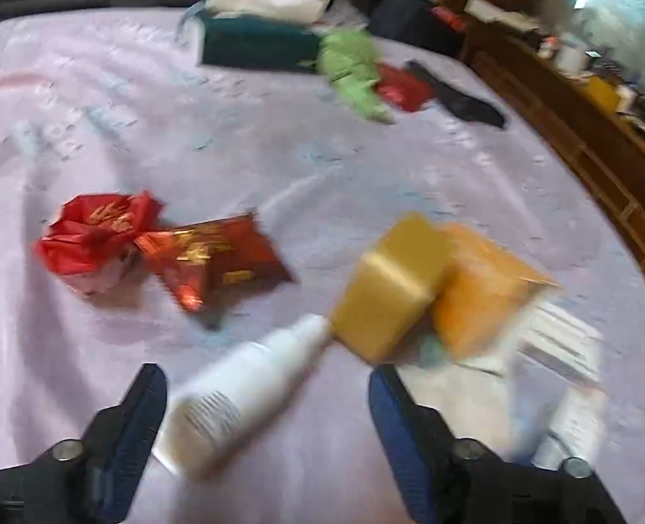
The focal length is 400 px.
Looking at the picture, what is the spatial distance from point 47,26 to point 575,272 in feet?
2.410

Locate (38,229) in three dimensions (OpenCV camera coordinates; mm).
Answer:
(-165, -20, 187)

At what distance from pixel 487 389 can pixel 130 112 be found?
32.8 cm

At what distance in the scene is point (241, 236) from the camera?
19.5cm

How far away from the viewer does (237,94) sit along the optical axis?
0.354 meters

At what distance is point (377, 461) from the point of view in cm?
16.7

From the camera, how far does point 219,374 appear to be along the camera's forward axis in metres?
0.144

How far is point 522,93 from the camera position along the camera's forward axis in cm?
97.3

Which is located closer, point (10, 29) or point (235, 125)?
point (235, 125)

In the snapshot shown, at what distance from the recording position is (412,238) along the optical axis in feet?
0.583

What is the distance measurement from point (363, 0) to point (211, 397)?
5.082ft

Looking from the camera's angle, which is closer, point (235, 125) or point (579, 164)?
point (235, 125)

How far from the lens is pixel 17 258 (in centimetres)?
16.5

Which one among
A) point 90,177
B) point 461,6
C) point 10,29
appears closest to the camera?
point 90,177

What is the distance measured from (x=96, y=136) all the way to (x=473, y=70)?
1.321 metres

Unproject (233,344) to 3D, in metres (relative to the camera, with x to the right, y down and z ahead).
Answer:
(-0.042, 0.040, 0.185)

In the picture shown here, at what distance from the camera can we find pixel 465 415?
144 mm

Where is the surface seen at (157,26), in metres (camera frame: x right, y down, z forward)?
(-0.217, -0.332, 0.444)

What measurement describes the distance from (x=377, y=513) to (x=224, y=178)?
0.748 ft

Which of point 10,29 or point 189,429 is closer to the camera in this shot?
point 189,429

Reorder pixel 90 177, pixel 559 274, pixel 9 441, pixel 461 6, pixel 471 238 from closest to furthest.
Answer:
1. pixel 9 441
2. pixel 471 238
3. pixel 90 177
4. pixel 559 274
5. pixel 461 6

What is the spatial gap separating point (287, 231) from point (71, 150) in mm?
173

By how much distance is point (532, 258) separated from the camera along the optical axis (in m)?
0.317
